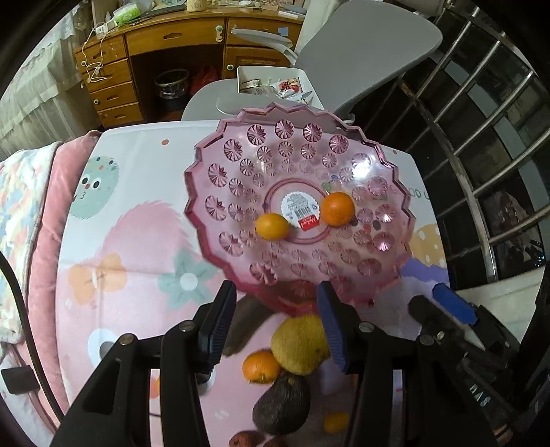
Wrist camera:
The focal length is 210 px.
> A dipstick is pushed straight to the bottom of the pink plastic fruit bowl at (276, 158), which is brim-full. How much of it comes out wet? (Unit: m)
0.07 m
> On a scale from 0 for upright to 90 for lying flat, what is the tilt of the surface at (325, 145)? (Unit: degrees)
48°
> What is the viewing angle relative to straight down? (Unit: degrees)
25°
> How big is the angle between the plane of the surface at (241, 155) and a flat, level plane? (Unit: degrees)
43°
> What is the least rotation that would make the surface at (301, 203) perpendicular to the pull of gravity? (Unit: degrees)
3°
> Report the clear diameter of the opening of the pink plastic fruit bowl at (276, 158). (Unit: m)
0.25 m
